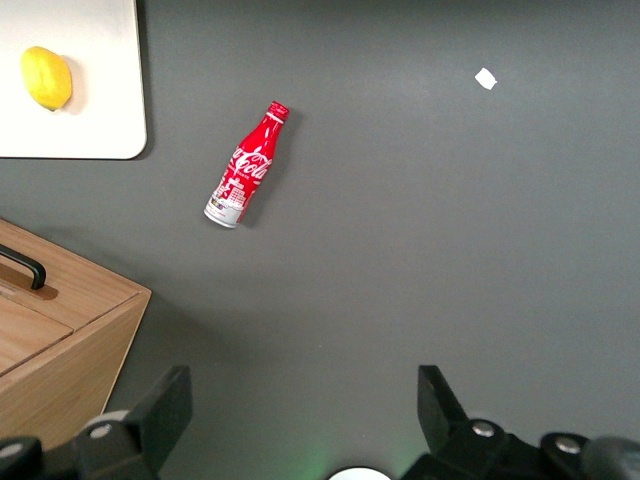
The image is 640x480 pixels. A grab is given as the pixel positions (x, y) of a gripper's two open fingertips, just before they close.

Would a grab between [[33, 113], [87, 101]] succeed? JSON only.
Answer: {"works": false, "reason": "slips"}

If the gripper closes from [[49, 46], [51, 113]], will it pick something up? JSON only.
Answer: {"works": true}

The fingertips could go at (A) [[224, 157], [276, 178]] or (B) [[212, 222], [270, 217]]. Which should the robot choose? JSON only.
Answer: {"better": "A", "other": "slips"}

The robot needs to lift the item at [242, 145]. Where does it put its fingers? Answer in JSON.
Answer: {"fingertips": [[230, 152], [273, 177]]}

